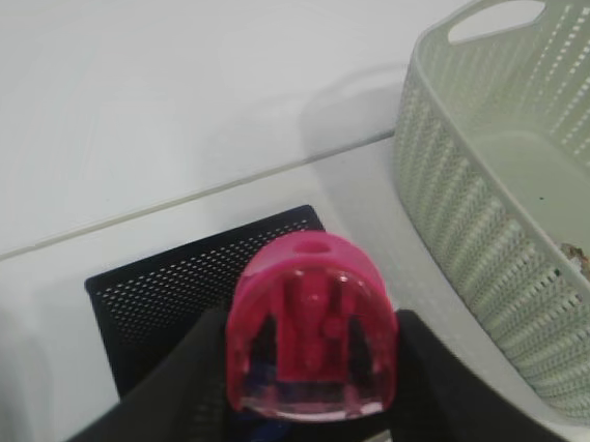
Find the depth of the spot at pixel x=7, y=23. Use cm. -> Approx. 36.0 centimetres.
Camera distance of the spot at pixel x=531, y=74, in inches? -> Approx. 12.9 inches.
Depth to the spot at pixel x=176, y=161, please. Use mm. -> Approx. 312 millimetres.
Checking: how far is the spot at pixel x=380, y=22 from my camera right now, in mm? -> Approx. 416 millimetres.
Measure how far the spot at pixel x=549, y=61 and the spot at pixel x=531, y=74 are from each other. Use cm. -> Approx. 1.2 centimetres.
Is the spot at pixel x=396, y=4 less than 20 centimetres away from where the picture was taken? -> No.
